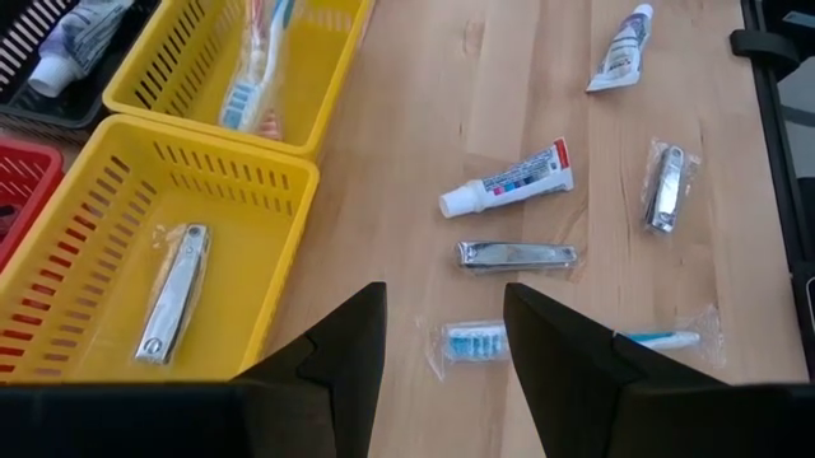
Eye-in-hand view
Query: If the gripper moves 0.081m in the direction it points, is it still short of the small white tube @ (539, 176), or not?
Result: Yes
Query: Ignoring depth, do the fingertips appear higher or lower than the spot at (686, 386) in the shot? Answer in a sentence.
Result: The fingertips are higher in the shot.
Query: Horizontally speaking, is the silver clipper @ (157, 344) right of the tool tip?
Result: No
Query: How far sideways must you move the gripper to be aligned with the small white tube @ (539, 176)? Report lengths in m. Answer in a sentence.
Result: In the left-right direction, the small white tube @ (539, 176) is displaced from the claw by 0.074m right.
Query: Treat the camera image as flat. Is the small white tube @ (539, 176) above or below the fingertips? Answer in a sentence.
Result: In the camera image, the small white tube @ (539, 176) is above the fingertips.
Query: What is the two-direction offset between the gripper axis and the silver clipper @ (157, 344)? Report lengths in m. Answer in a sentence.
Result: To line the gripper up with the silver clipper @ (157, 344) in its own frame, it should move 0.139m left and 0.069m down.
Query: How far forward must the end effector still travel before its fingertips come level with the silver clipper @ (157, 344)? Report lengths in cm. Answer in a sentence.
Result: Ignoring sideways offset, the silver clipper @ (157, 344) is ahead of the fingertips along the approach axis by 7.9cm.
